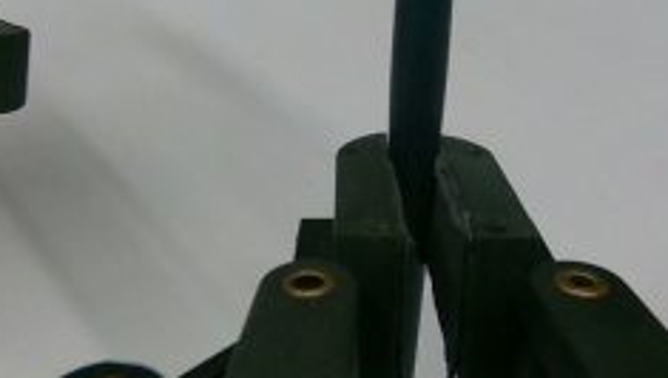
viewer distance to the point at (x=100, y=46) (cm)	32.2
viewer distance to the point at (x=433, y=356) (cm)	19.6
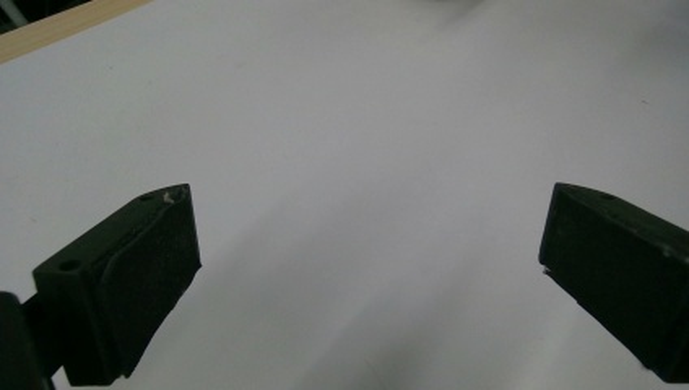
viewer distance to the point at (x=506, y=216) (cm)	17.7
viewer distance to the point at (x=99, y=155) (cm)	20.6
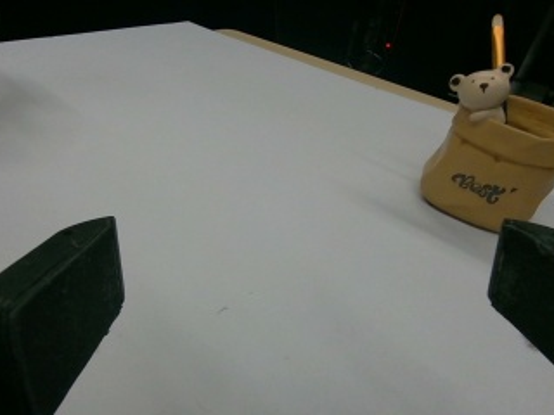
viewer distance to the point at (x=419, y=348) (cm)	19.0
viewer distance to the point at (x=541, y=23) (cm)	136.7
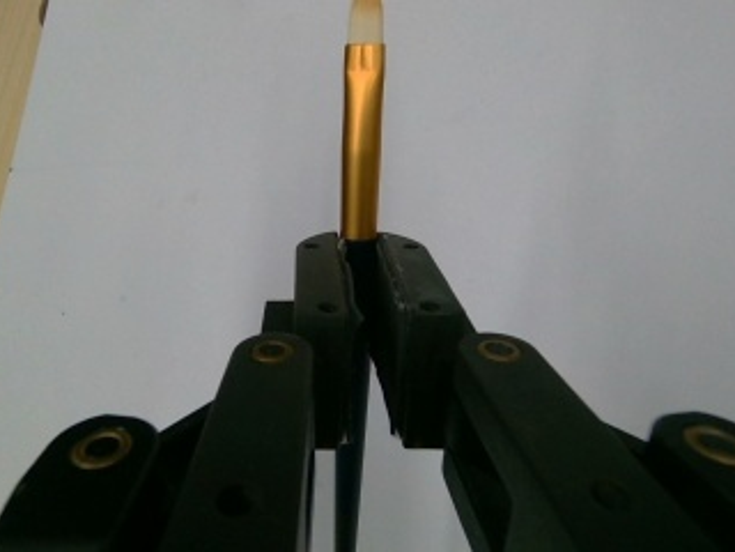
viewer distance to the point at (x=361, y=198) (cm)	8.9
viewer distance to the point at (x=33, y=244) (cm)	27.3
